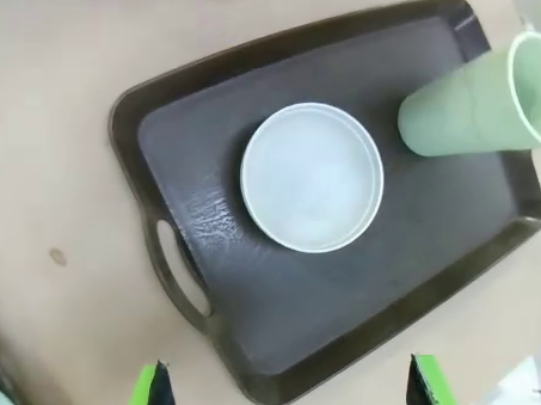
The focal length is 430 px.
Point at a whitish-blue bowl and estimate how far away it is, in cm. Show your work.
Pixel: (312, 176)
Edges: (260, 125), (364, 230)
Size in the image = sqrt((364 - 260)^2 + (230 - 125)^2) = 148 px
Real size ≈ 11.4 cm
Distance from the camera = focal length * real size / size in the image = 430 * 11.4 / 148 = 33.1 cm
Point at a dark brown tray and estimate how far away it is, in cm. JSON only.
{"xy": [198, 157], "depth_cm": 33.9}
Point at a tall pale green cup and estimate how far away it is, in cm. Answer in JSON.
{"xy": [486, 97], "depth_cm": 27.9}
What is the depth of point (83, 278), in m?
0.313
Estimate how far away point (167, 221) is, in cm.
33.2
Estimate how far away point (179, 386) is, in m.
0.348
